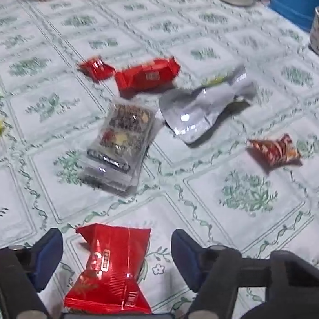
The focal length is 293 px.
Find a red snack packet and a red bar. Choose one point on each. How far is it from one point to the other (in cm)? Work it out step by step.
Red snack packet: at (112, 270), depth ≈ 15.7 cm
Red bar: at (148, 75), depth ≈ 27.9 cm
Difference in the image plane ≈ 15.1 cm
Depth difference = 27.9 - 15.7 = 12.2 cm
Straight-line distance = sqrt(difference in the image plane^2 + depth difference^2) = sqrt(15.1^2 + 12.2^2) = 19.4 cm
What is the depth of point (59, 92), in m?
0.30
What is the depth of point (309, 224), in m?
0.20
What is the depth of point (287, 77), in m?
0.32
